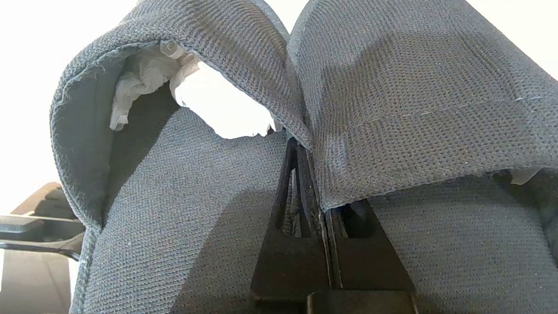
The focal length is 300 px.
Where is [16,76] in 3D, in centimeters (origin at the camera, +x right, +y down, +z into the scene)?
(-44.0, -13.5, 51.6)

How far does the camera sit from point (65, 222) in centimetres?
35.6

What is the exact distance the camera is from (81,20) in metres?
0.494

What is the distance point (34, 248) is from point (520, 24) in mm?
697

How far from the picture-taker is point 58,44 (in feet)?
1.647

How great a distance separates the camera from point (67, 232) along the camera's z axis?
34.7cm

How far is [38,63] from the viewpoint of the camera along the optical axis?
509 mm

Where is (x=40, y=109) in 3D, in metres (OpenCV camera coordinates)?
(-0.406, -0.080, 0.523)

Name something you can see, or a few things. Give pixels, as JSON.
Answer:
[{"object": "slippers", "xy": [409, 125]}]

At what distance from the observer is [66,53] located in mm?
504

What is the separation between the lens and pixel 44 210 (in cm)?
40.6

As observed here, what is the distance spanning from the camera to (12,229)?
1.043 ft

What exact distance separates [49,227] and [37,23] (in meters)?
0.360
